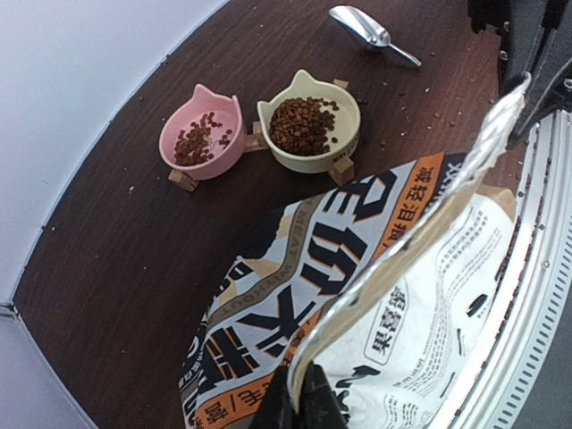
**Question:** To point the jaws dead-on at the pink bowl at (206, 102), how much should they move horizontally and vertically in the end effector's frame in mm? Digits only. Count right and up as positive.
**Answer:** (-138, 82)

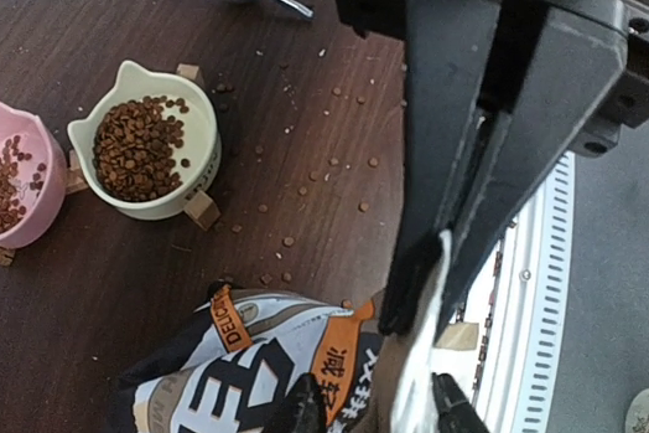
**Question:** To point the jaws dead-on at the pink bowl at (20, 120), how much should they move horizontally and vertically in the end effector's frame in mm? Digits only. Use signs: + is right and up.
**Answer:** (-341, 11)

